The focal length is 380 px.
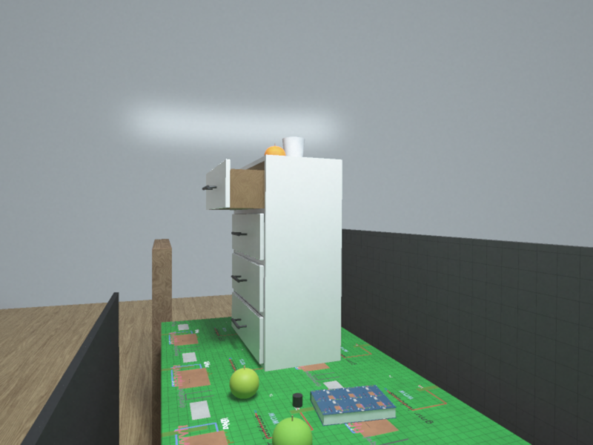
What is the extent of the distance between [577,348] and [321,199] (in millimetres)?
741

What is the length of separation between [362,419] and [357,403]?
1.61 inches

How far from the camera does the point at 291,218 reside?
1.177 m

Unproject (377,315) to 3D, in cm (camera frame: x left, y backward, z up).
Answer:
(-33.8, -159.0, -38.8)

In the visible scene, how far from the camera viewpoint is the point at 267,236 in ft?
3.777

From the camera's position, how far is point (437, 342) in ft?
4.084

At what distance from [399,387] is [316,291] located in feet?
1.175

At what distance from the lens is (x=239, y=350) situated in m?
1.334

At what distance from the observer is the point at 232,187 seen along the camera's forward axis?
3.720 feet

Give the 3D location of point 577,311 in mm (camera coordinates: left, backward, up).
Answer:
(-609, -828, -192)

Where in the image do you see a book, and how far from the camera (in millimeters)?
(351, 405), 900 millimeters

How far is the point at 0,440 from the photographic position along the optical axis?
6.133 ft

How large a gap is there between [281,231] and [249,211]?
221 millimetres

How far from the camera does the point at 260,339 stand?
1.171 metres

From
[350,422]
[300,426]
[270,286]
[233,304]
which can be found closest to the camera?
[300,426]

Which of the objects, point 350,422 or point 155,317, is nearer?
point 350,422

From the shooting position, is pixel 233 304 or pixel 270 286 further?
pixel 233 304

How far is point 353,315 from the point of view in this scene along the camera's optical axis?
179.3cm
